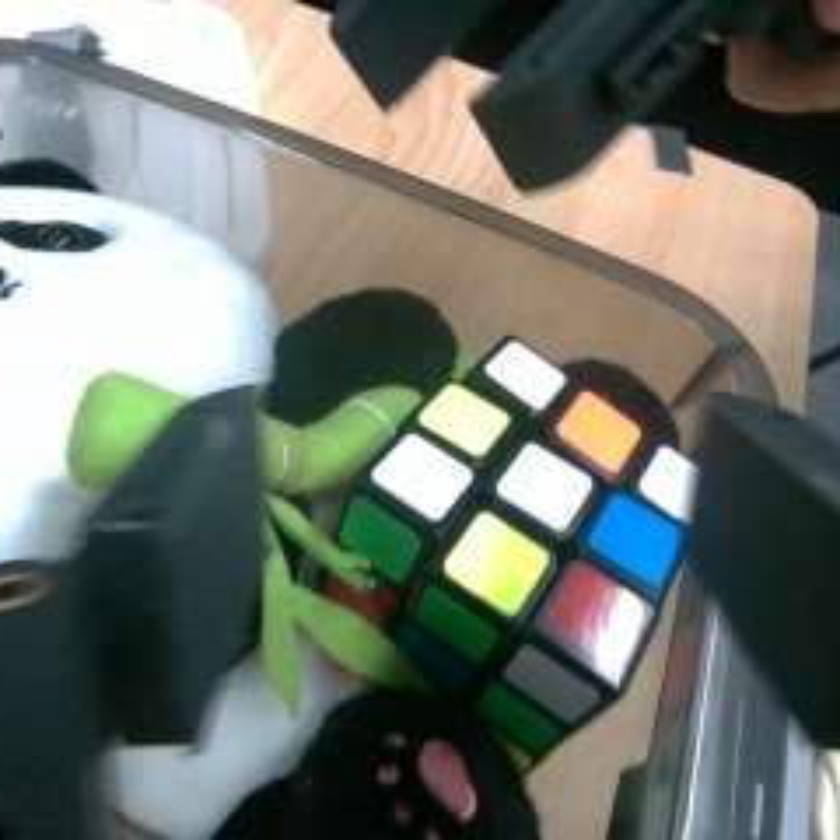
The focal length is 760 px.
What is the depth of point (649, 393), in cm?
19.3
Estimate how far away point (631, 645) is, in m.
0.122
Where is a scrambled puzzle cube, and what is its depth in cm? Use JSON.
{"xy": [516, 516], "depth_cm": 13.1}
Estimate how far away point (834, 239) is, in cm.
145.3
